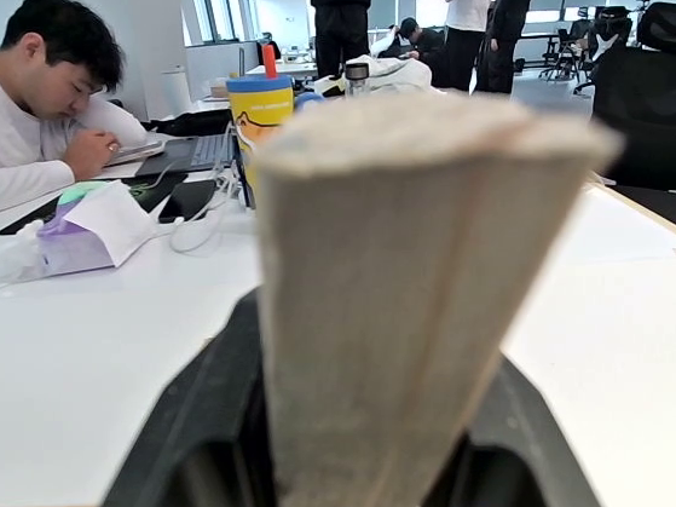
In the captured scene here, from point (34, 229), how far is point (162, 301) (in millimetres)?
299

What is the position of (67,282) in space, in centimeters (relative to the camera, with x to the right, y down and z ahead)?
(-35.3, 3.8, 48.1)

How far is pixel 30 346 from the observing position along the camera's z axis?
371mm

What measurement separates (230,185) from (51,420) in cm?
54.9

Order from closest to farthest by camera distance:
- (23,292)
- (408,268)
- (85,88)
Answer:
(408,268) < (23,292) < (85,88)

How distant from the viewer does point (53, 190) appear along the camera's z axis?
0.816m

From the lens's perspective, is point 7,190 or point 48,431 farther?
point 7,190

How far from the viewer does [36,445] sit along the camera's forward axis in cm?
27.0

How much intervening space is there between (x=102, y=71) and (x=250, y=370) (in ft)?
3.711

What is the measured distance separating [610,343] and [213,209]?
1.974 ft

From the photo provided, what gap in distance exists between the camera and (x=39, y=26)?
2.759 feet

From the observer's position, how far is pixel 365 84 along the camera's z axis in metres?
0.998

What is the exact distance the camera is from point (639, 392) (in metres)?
0.273

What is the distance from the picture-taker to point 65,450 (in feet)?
0.870

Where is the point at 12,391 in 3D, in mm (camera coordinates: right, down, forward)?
(-287, 122, 319)

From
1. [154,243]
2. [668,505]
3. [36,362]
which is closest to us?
[668,505]

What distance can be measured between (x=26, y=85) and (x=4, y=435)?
0.920m

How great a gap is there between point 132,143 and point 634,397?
118.3cm

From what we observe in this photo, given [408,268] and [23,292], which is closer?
[408,268]

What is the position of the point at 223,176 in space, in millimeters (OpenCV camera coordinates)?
(-258, -173, 839)

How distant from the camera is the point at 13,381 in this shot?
32.9cm

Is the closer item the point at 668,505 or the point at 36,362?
the point at 668,505

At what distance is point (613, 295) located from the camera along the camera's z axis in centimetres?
37.5
